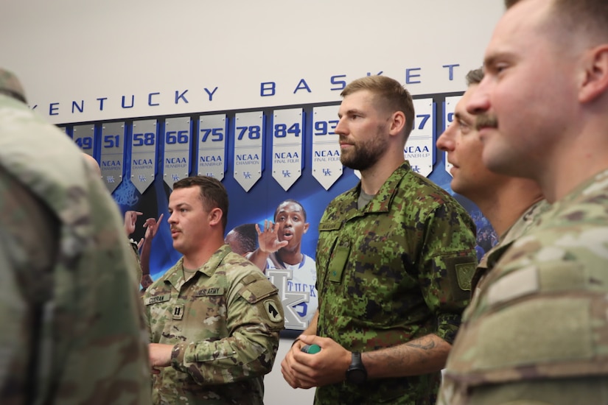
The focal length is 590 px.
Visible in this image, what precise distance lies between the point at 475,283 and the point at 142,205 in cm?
301

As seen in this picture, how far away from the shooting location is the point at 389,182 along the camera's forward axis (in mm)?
2012

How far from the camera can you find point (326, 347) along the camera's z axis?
5.61ft

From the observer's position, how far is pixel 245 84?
3.73 m

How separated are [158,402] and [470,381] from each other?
5.74 ft

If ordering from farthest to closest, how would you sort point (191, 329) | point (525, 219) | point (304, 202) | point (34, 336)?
point (304, 202), point (191, 329), point (525, 219), point (34, 336)

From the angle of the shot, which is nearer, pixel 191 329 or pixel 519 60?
pixel 519 60

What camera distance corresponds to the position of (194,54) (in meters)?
3.92

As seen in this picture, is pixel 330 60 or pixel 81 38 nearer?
pixel 330 60

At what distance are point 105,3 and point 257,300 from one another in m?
3.04

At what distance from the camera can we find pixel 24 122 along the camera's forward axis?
575mm

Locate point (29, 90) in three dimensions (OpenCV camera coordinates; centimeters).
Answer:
(-205, -84, 441)

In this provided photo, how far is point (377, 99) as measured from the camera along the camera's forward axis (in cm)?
218

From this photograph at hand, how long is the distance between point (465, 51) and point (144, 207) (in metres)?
2.22

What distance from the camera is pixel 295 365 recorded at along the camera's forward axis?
1729mm

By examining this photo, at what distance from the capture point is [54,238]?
1.72 ft

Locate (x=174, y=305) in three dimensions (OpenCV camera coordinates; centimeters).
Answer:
(-50, 40, 227)

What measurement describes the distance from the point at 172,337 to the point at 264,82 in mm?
1956

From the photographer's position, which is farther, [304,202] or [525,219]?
[304,202]

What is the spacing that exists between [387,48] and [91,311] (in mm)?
3155

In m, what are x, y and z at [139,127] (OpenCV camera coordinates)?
(-1.11, -0.51, 3.98)

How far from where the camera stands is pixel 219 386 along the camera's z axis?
6.93 ft

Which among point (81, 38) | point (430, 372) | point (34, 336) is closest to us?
point (34, 336)
